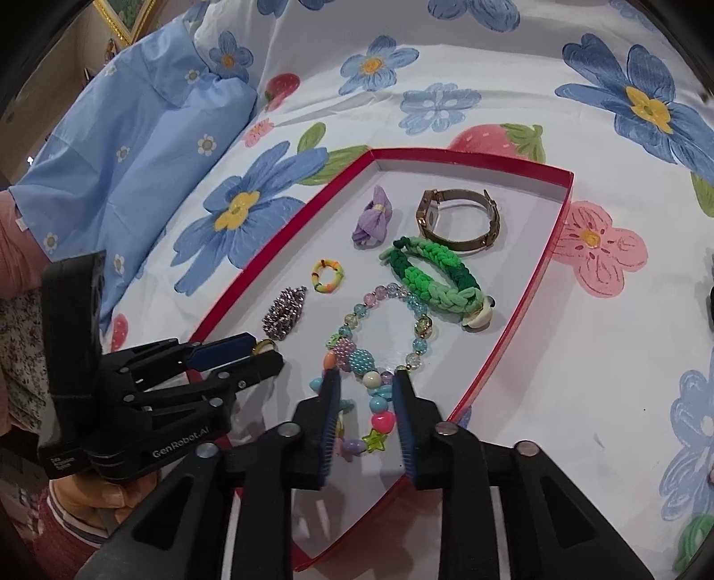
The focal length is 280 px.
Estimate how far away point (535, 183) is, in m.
0.165
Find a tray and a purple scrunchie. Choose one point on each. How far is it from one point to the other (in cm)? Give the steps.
Tray: pixel (531, 194), depth ≈ 17.2 cm
Purple scrunchie: pixel (373, 222), depth ≈ 20.8 cm
Difference in the image plane ≈ 12.5 cm
Depth difference = 20.8 − 17.2 = 3.6 cm
Total distance = √(difference in the image plane² + depth difference²) = √(12.5² + 3.6²) = 13.0 cm
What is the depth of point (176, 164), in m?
0.429
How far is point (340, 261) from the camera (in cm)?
22.2
